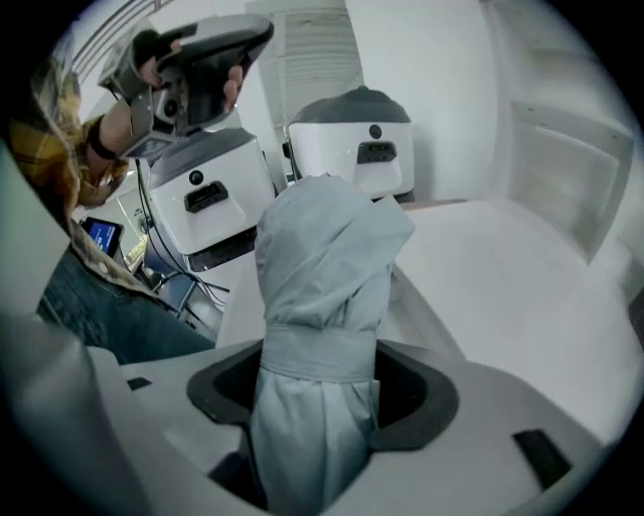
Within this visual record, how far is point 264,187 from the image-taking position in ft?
1.823

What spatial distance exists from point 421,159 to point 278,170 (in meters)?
0.952

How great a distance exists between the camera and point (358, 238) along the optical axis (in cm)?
8.5

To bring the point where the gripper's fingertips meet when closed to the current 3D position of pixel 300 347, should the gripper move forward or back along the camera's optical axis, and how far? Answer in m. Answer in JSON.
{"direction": "back", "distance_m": 0.034}

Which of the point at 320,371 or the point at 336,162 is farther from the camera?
the point at 336,162

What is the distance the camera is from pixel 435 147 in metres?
0.524

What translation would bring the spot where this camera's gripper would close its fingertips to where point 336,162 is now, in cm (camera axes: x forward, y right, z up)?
(37.2, 5.6, 40.3)

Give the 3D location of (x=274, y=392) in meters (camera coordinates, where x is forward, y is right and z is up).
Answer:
(0.064, -0.026, -0.069)

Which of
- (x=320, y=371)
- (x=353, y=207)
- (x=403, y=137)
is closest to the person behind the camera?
(x=320, y=371)

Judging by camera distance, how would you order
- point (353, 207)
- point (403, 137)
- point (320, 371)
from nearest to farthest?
point (320, 371)
point (353, 207)
point (403, 137)

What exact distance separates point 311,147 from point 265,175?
0.217m

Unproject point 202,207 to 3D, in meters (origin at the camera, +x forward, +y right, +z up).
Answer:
(0.452, -0.437, 0.200)

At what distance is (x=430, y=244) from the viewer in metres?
0.171

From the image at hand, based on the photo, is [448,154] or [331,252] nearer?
[331,252]

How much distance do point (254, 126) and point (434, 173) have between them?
1200 mm

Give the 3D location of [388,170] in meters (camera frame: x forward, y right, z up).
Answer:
(0.526, 0.266, 0.365)

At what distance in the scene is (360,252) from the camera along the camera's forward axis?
85 mm

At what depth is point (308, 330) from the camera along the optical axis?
7.5cm

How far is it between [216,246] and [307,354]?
0.644m

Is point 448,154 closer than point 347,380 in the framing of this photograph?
No

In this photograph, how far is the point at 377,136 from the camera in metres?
0.435

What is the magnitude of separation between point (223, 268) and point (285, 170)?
2.822 ft

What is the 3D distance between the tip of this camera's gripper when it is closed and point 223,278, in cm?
67.3

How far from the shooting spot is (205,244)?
1.688 ft

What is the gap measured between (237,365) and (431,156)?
0.970 meters

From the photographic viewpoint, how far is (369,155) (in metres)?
0.477

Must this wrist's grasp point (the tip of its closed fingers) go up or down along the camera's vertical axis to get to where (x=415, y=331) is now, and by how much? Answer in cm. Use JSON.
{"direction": "down", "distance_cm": 8.8}
